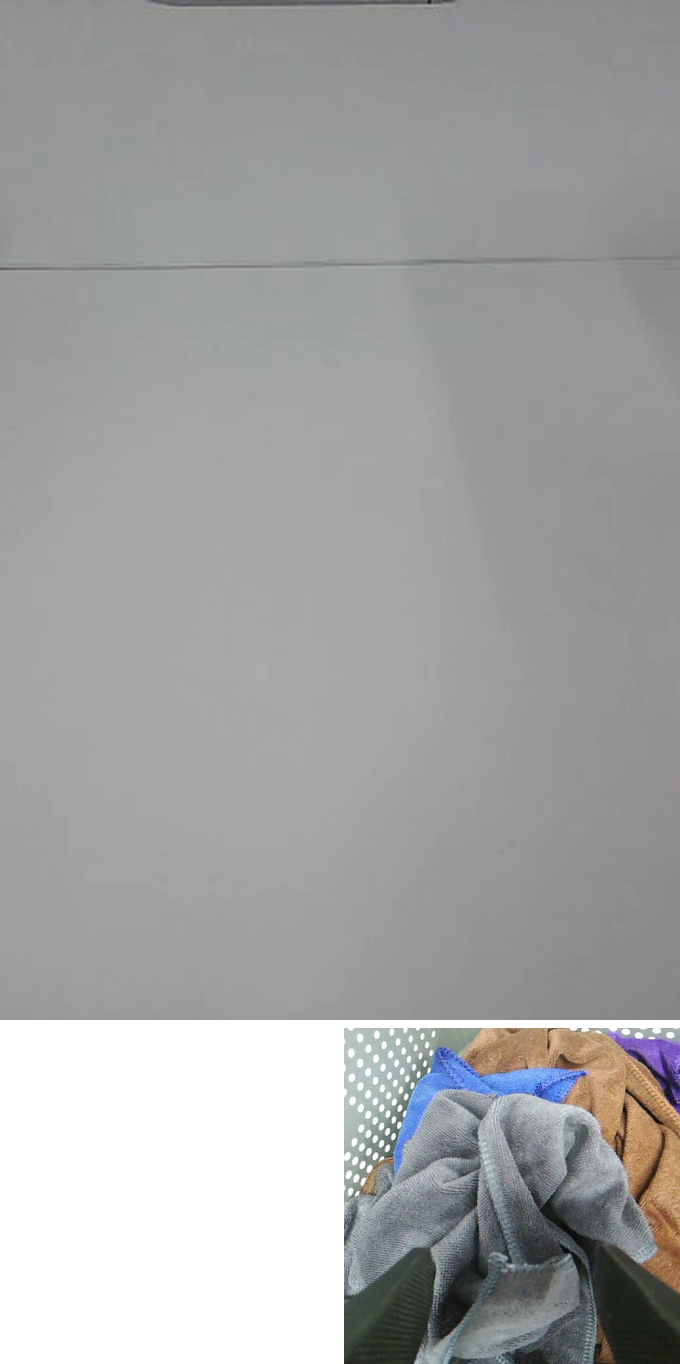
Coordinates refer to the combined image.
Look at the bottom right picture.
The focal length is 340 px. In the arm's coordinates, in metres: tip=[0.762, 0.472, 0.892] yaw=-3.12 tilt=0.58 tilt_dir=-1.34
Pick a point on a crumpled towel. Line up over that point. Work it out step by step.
Crumpled towel: at (521, 1168)
Where the gripper would land: (511, 1271)
Offset right in the picture ≈ -0.002 m
Offset up in the picture ≈ 0.050 m
Picture right, in the arm's axes = (cos(yaw), sin(yaw)) = (cos(-3.12), sin(-3.12)) = (-1.000, -0.022)
Picture up, in the arm's axes = (-sin(yaw), cos(yaw)) = (0.022, -1.000)
Move = offset right × picture right + offset up × picture up = -0.002 × (-1.000, -0.022) + 0.050 × (0.022, -1.000) = (0.003, -0.050) m
Target = tip + move = (0.762, 0.472) + (0.003, -0.050) = (0.765, 0.422) m
Distance to move = √(0.003² + (-0.050)²) = 0.050 m
Lined up before the move (within 0.02 m)? 0.050 ≥ 0.02, so no
